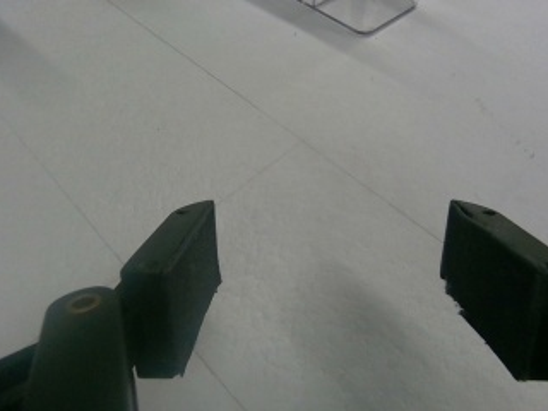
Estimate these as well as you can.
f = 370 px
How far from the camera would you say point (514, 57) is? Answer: Maybe 8.3 in.
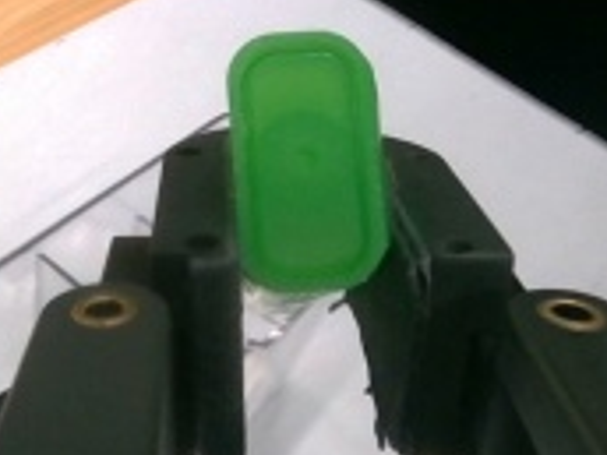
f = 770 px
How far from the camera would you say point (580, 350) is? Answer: Maybe 3.0 in.
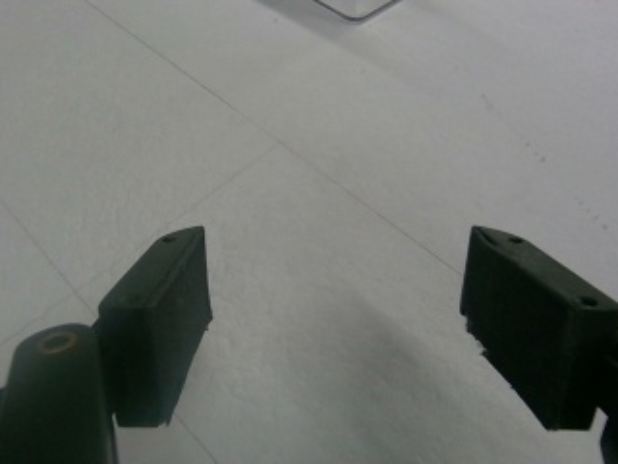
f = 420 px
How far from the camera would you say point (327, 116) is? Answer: Maybe 7.2 in.
